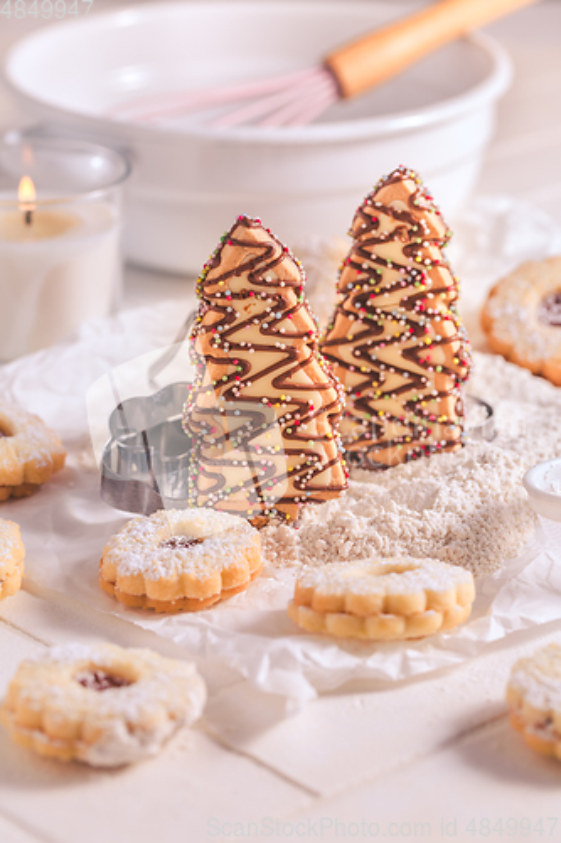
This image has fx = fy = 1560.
**Does the gingerbread tree cookie near (261, 385) measure less than 7 centimeters from side to side?
a. Yes b. No**
a

**Along its longest axis, how long is the gingerbread tree cookie near (261, 385)?
a. 12.2 centimeters b. 8.5 centimeters c. 17.5 centimeters**
b

**If you stretched a string from the gingerbread tree cookie near (261, 385) straight to the jam filled cookie near (383, 599), how long would it be?
a. 7.9 centimeters b. 14.6 centimeters**
a

**How long is the jam filled cookie near (383, 599) from one end to the other?
a. 0.5 centimeters b. 1.1 centimeters c. 2.3 centimeters d. 4.7 centimeters**
d

